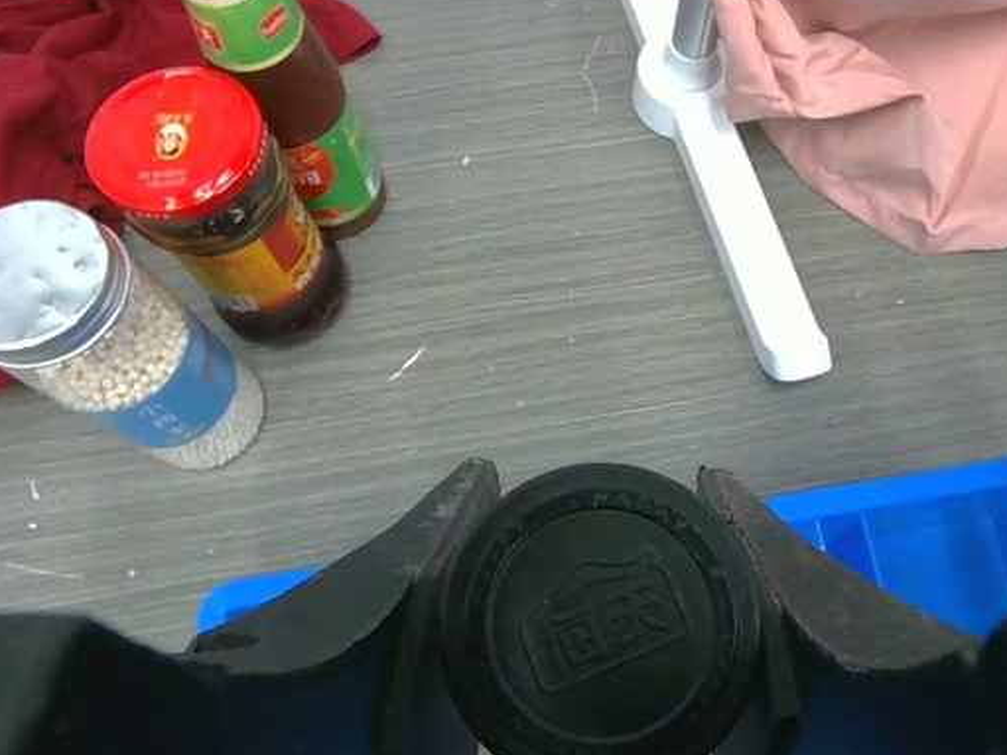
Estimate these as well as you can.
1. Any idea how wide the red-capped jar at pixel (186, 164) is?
5.6 cm.
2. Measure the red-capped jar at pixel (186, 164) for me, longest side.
13.5 cm.
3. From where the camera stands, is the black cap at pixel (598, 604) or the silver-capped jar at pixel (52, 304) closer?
The black cap.
